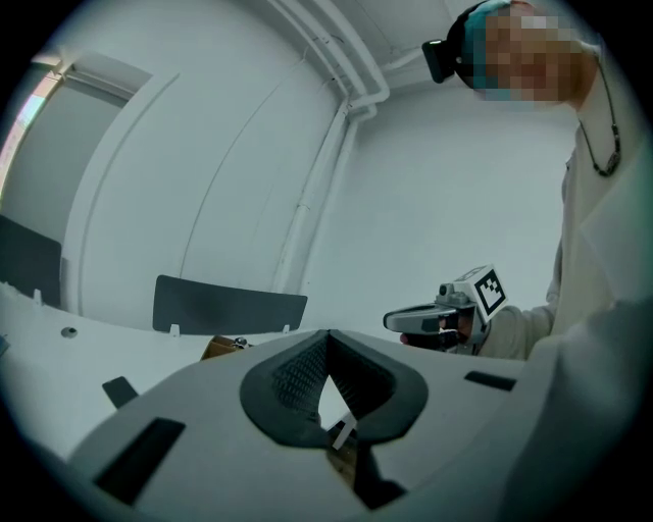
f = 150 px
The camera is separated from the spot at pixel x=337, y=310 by 1087 mm.
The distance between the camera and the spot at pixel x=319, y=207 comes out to 1121 mm.
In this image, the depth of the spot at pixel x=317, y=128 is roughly 985 mm.
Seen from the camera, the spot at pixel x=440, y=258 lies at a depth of 832 mm.
